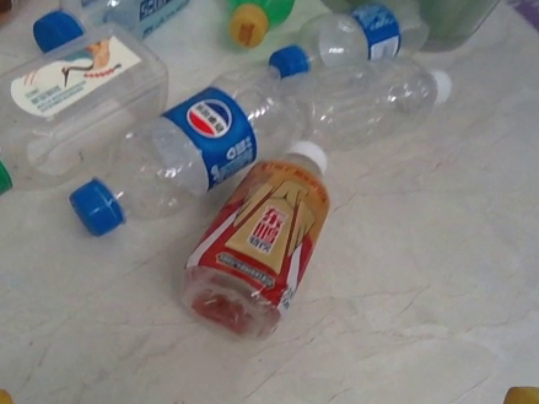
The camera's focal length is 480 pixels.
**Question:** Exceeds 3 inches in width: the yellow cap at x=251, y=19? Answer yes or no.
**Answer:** no

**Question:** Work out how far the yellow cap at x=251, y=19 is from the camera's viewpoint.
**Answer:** 14.8 inches

